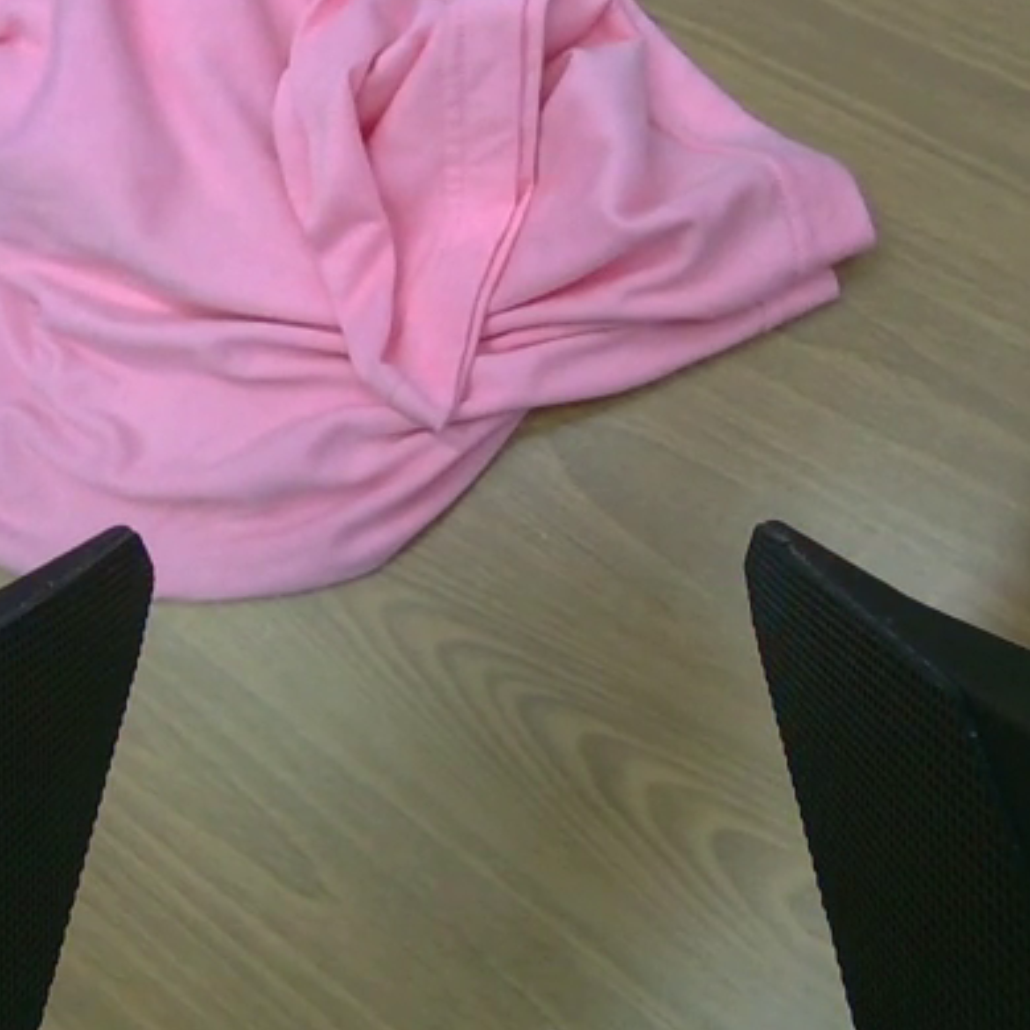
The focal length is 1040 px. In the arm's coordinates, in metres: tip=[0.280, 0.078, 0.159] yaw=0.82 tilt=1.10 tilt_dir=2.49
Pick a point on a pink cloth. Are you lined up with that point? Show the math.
Pink cloth: at (91, 175)
Spot straight below the gripper: (563, 593)
Error right in the picture ≈ -0.131 m
Error up in the picture ≈ 0.123 m
Picture right, in the arm's axes = (cos(yaw), sin(yaw)) = (cos(0.82), sin(0.82)) = (0.682, 0.731)
Picture up, in the arm's axes = (-sin(yaw), cos(yaw)) = (-0.731, 0.682)
Move = error right × picture right + error up × picture up = -0.131 × (0.682, 0.731) + 0.123 × (-0.731, 0.682) = (-0.179, -0.012) m
Target = tip + move = (0.280, 0.078) + (-0.179, -0.012) = (0.101, 0.066) m
Distance to move = √((-0.179)² + (-0.012)²) = 0.179 m
Lined up (within 0.02 m)? 0.179 ≥ 0.02, so no
